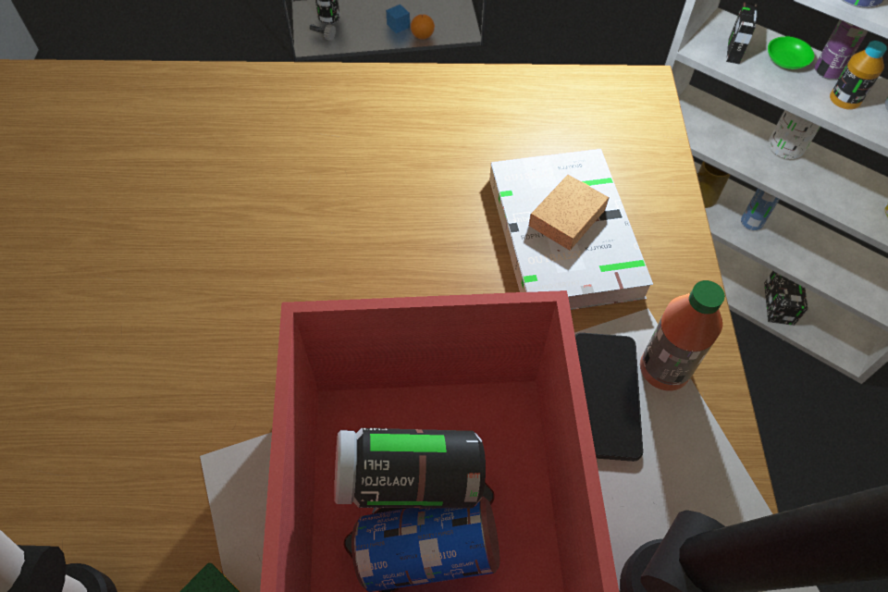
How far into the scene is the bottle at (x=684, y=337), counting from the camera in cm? approx. 71 cm
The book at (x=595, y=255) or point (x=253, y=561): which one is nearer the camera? point (x=253, y=561)
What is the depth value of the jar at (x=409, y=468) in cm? approx. 60 cm
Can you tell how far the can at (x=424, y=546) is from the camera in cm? approx. 63 cm
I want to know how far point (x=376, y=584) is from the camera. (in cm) approx. 64 cm
